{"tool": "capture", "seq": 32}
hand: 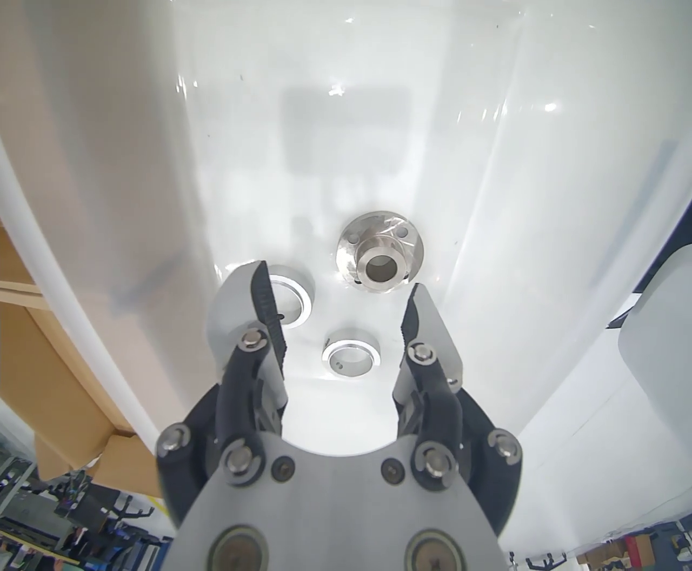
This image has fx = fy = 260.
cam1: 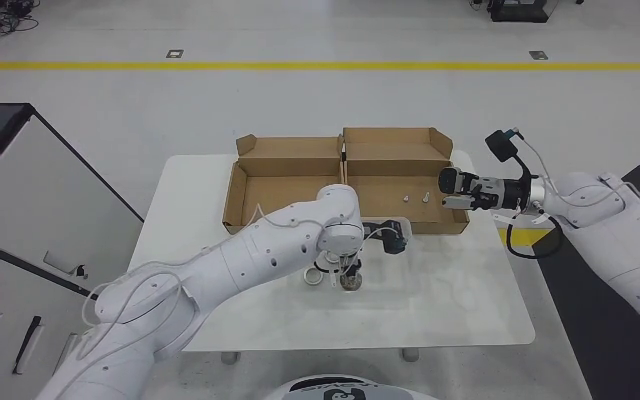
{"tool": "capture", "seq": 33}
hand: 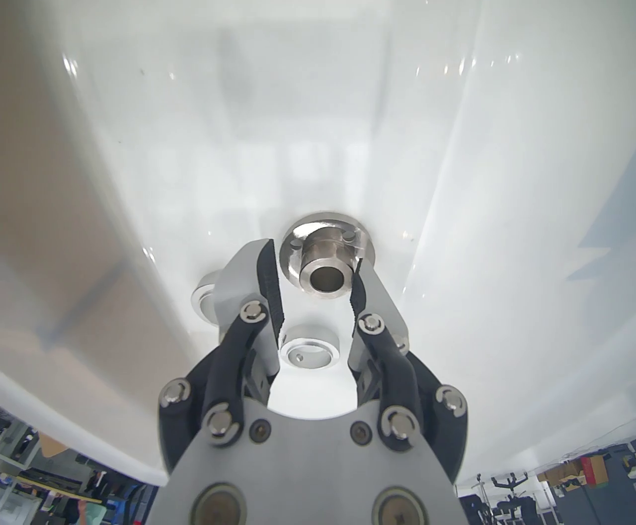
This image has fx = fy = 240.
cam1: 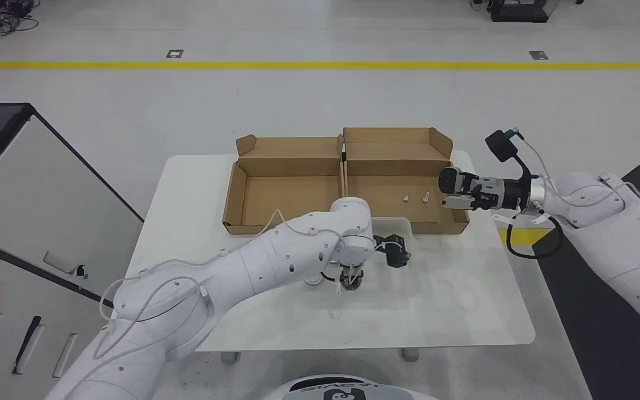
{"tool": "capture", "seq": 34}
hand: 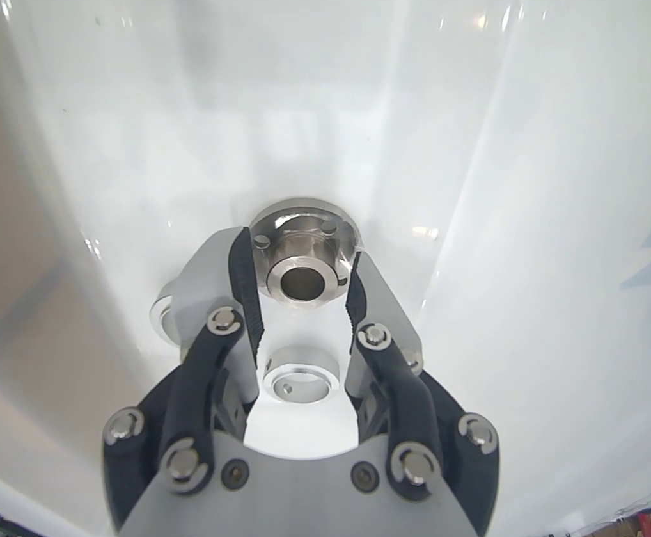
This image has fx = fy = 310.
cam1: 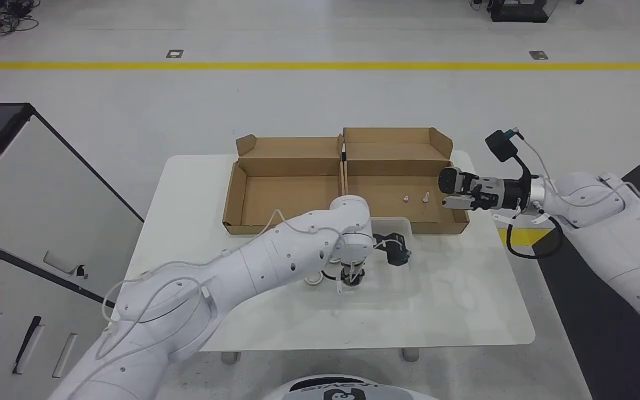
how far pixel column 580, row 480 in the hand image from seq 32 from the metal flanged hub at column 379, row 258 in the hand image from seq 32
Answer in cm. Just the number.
289.4

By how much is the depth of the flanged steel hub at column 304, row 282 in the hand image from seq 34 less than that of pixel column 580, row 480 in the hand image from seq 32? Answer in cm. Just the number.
166.5

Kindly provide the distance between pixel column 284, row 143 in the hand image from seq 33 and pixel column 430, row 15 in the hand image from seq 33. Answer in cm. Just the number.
7.4

